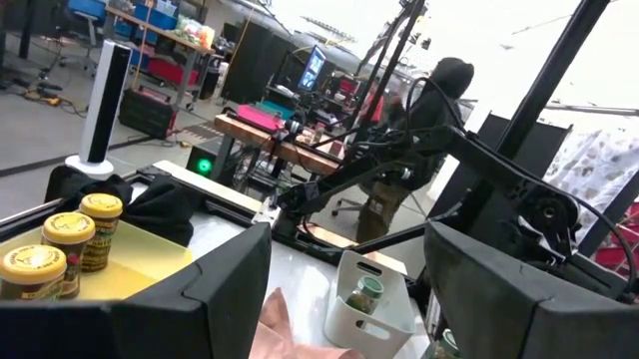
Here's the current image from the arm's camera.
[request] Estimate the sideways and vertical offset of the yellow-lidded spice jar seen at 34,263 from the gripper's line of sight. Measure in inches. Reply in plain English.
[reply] Roughly 11.6 in to the left and 5.1 in down.
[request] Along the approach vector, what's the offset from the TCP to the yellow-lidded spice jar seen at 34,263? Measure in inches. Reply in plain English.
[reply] 6.8 in more.
